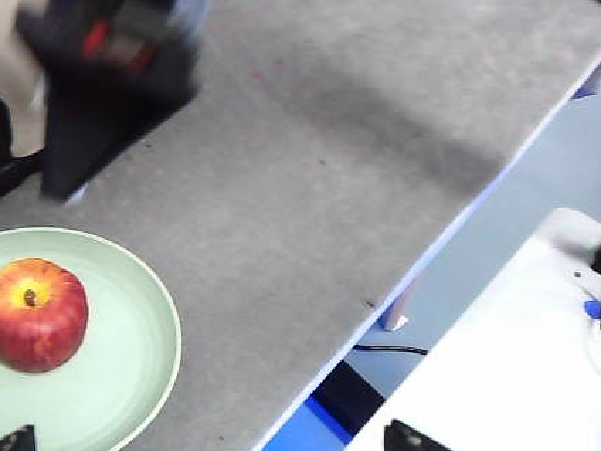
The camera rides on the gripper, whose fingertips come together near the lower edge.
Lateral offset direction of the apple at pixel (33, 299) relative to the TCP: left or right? Left, as far as I can tell.
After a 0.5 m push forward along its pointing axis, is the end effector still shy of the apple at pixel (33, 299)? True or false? False.
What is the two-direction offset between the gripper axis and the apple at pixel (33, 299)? Shift 0.116 m to the left and 0.065 m down.
